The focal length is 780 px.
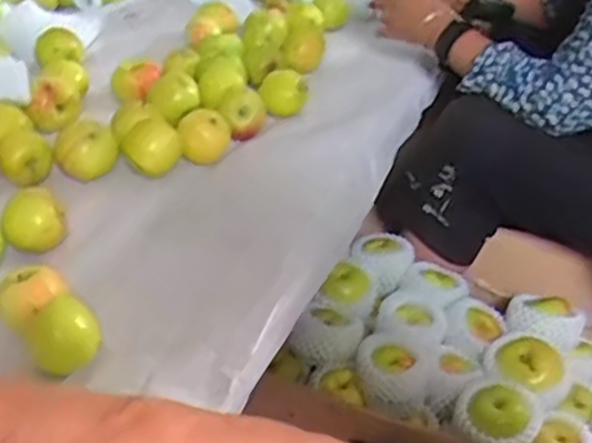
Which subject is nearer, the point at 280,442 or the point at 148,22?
the point at 280,442

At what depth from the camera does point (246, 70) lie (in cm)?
103.7

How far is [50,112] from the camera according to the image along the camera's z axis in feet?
3.010

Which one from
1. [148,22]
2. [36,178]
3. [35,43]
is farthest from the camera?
[148,22]

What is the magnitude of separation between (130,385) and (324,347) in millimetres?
290

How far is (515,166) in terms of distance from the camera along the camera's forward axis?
3.112 ft

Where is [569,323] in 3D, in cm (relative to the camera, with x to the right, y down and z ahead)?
(30.2, 11.3, 87.1)

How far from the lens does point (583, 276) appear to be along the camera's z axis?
3.521ft

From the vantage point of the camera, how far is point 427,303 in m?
0.921

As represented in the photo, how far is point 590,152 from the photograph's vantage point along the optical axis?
0.901 m

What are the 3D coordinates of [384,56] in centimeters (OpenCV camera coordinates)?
(12.7, -23.7, 112.0)

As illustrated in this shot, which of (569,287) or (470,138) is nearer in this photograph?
(470,138)

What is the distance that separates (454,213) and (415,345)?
0.759 feet

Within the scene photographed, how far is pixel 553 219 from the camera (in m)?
0.999

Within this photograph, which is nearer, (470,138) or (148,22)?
(470,138)

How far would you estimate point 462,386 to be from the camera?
2.729ft

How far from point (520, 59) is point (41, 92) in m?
0.568

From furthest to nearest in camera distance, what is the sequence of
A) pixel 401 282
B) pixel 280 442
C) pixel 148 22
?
pixel 148 22 → pixel 401 282 → pixel 280 442

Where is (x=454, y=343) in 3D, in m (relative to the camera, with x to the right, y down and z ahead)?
(0.180, 0.138, 0.889)

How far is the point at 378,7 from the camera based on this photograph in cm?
108.1

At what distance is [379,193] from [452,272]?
5.40 inches

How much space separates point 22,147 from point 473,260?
620 mm

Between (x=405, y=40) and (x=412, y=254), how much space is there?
1.006ft
